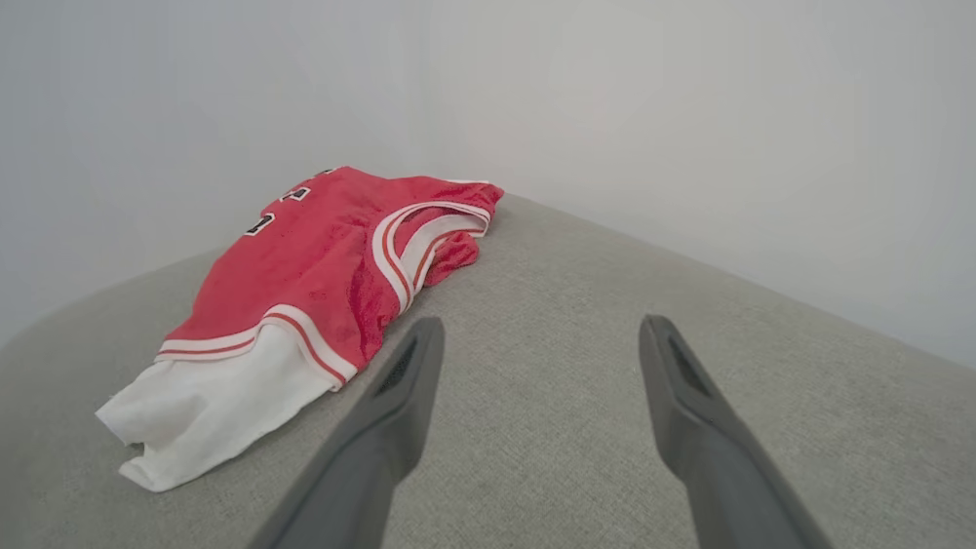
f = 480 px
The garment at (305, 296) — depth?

288 millimetres, roughly.

